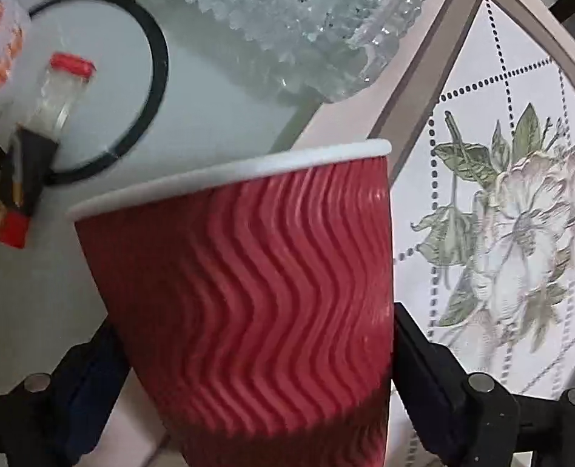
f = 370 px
- the point at column 19, row 26 or the point at column 84, row 74 in front: point at column 19, row 26
- range the point at column 19, row 26 to the point at column 124, row 73 (centimetres): 5.5
- viewer distance to the point at column 282, row 301 (centimetres): 7.0
- camera depth of the point at column 43, row 93 (centimetres): 13.5
- the point at column 124, row 73 depth (centimetres): 14.7
